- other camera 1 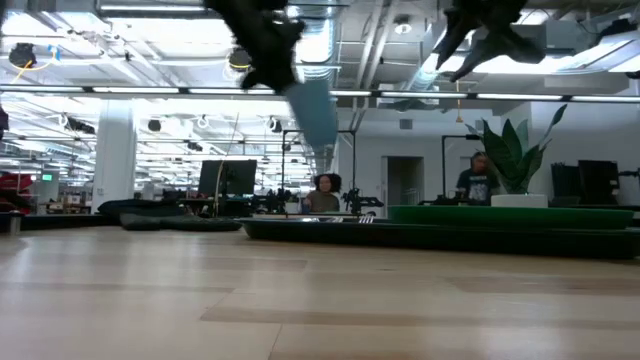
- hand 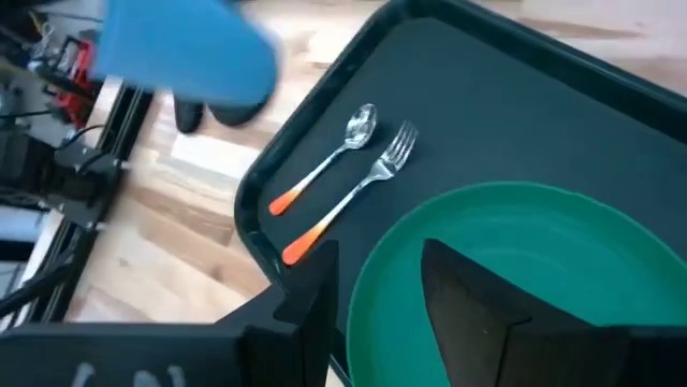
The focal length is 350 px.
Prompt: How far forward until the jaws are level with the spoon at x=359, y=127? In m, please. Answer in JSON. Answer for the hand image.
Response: {"value_m": 0.283}

